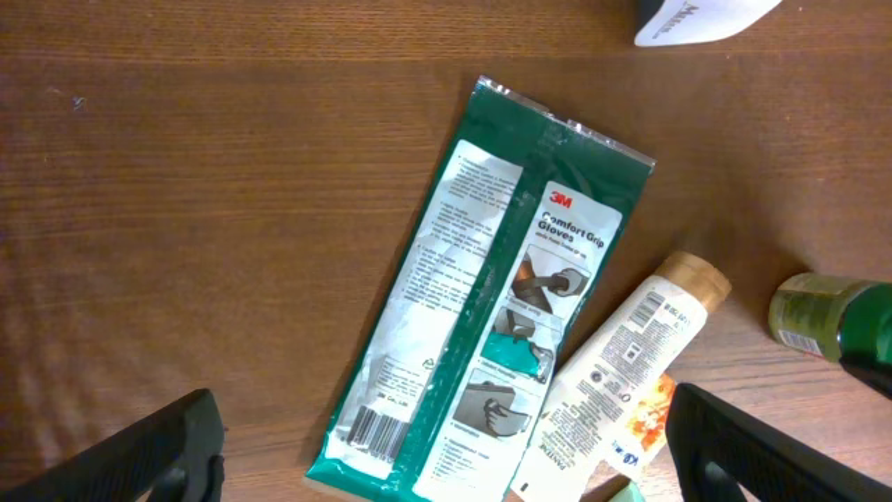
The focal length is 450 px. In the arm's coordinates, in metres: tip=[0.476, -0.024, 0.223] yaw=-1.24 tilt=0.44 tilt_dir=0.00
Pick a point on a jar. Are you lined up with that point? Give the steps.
Jar: pixel (817, 314)
Spot straight below the gripper: (397, 285)
Error right in the image ≈ 0.306 m
Error up in the image ≈ -0.020 m
Image right, in the arm's axes = (cos(yaw), sin(yaw)) = (cos(-1.24), sin(-1.24)) = (0.325, -0.946)
Image up, in the arm's axes = (-sin(yaw), cos(yaw)) = (0.946, 0.325)
Move = error right × image right + error up × image up = 0.306 × (0.325, -0.946) + (-0.020) × (0.946, 0.325) = (0.081, -0.296) m
New position = tip + move = (0.476, -0.024) + (0.081, -0.296) = (0.557, -0.320) m
Length of the move = √(0.081² + (-0.296)²) = 0.307 m
Lined up (within 0.02 m)? 0.307 ≥ 0.02, so no
